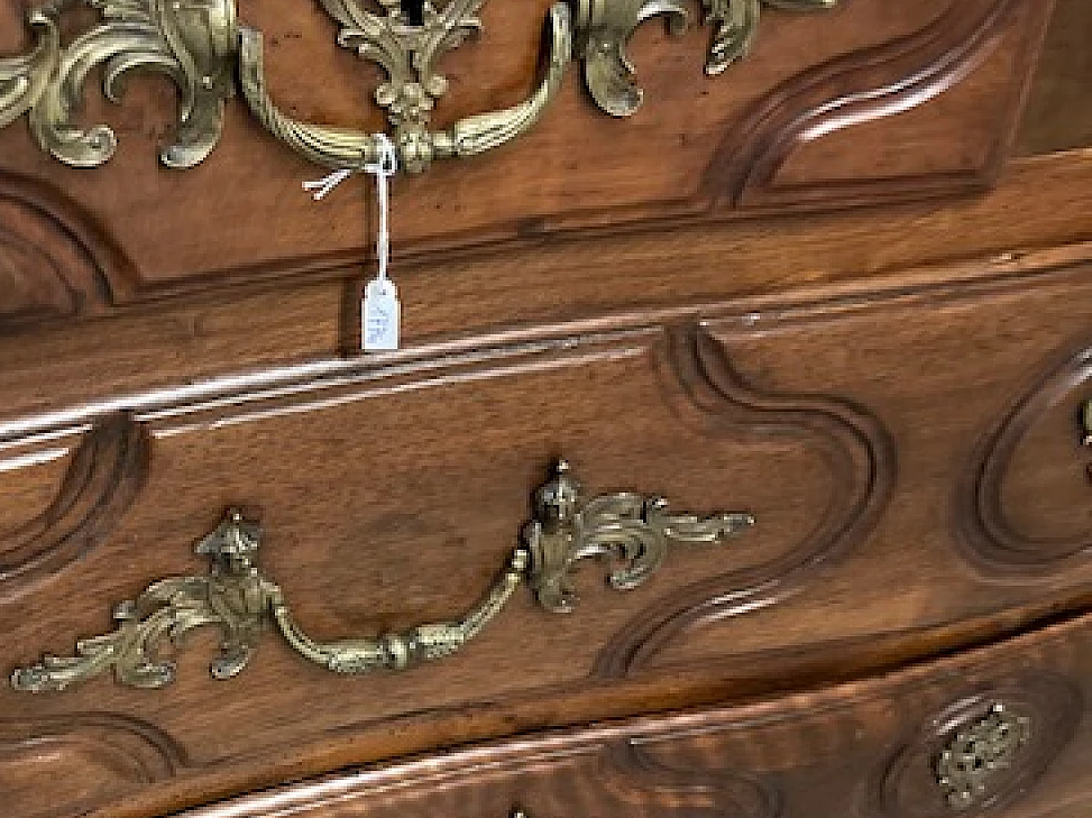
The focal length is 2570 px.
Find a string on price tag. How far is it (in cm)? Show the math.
Location: (382, 281)
Edge pixels: (374, 136), (384, 352)
Span in the image = √((384 − 374)² + (352 − 136)²) = 216 px
Physical span ≈ 6.8 cm
Distance = focal length × physical span ÷ span in the image = 2570 × 6.8 ÷ 216 = 80.9 cm
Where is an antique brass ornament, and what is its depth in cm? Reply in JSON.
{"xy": [384, 19], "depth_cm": 74.9}
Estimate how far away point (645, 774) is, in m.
1.06
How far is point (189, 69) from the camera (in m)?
0.74
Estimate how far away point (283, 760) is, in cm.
99.7
